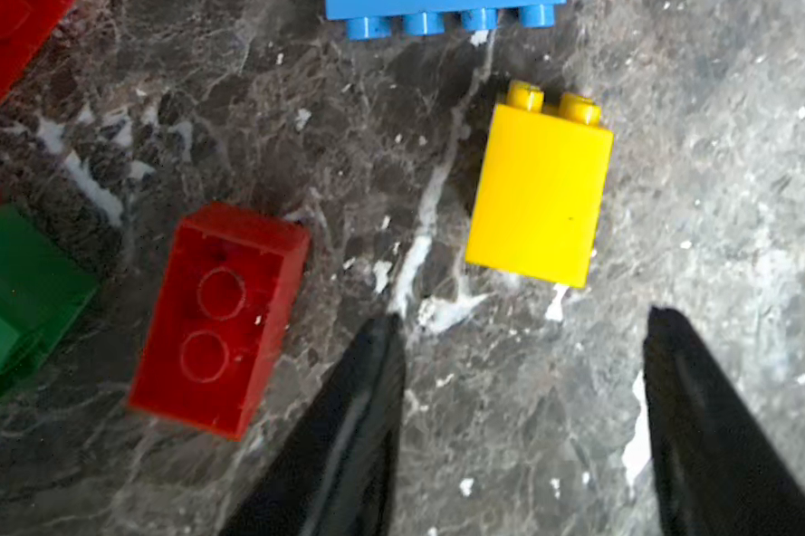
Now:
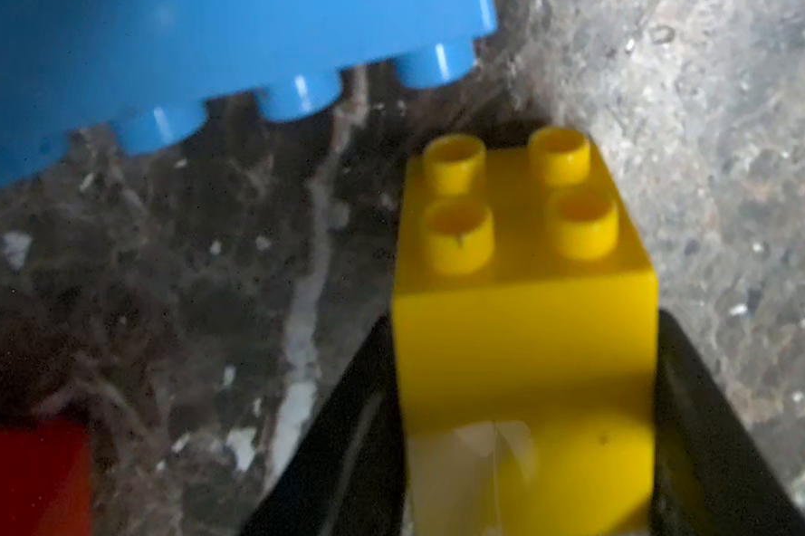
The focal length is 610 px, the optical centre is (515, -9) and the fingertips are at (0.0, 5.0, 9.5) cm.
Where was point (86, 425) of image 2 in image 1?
[306, 232]
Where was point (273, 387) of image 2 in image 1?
[407, 236]
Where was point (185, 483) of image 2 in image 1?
[343, 293]
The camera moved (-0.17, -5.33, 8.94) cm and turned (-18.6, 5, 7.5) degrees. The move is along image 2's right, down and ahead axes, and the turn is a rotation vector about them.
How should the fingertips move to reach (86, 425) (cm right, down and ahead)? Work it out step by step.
Same point in image 1: (306, 232)
Lens distortion: small
With the camera's turn undone = (306, 232) rotated by (18.6, -5, -7.5) degrees = (283, 54)
Disparity in y = 54 − 425 = -371 px
Pixels from centre = 54 − (-9) = 63 px
Depth = (focal length × move down − pixels from centre × move ahead) / disparity = (610 × (-5.33) − 63 × 8.94) / (-371) = (-3251.3 − 563.22) / (-371) = -3814.52 / (-371) = 10.3 cm
Right of the camera ≈ -7.2 cm
Down from the camera ≈ 6.9 cm
From the fingertips = (right, down, depth) − fingertips = (-7.2, 6.9, 10.3) − (0.0, 5.0, 9.5) = (-7.2, 1.9, 0.8) cm
Would the fingertips close on that exact spot? no
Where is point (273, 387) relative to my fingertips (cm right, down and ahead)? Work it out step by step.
Same point in image 1: (407, 236)
Lens distortion: small
With the camera's turn undone = (407, 236) rotated by (18.6, -5, -7.5) degrees = (380, 43)
Disparity in y = 43 − 387 = -344 px
Pixels from centre = 43 − (-9) = 52 px
Depth = (focal length × move down − pixels from centre × move ahead) / disparity = (610 × (-5.33) − 52 × 8.94) / (-344) = (-3251.3 − 464.88) / (-344) = -3716.18 / (-344) = 10.8 cm
Right of the camera ≈ -4.3 cm
Down from the camera ≈ 6.6 cm
From the fingertips = (right, down, depth) − fingertips = (-4.3, 6.6, 10.8) − (0.0, 5.0, 9.5) = (-4.3, 1.6, 1.3) cm
Would the fingertips close on that exact spot? no
